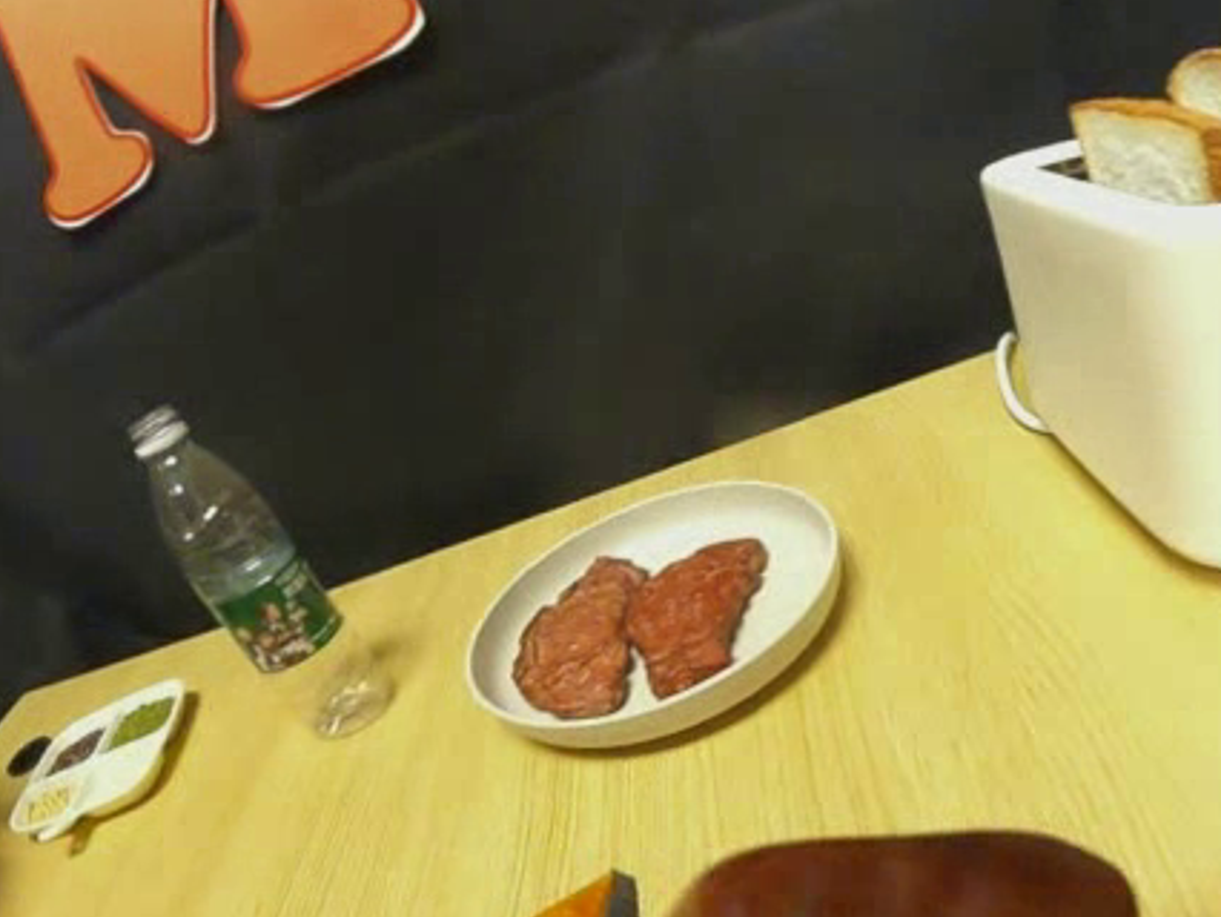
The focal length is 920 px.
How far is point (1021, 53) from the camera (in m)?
0.566
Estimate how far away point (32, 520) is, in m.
0.808
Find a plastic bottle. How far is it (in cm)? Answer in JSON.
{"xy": [227, 540], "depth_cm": 45.6}
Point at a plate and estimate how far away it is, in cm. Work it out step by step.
Pixel: (712, 511)
Edge pixels: (482, 706), (835, 529)
Size in pixels = sqrt((835 - 482)^2 + (706 - 529)^2) = 395 px
True size ≈ 20.7 cm
Distance = focal length * true size / size in pixels = 920 * 20.7 / 395 = 48.2 cm
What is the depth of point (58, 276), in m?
0.668
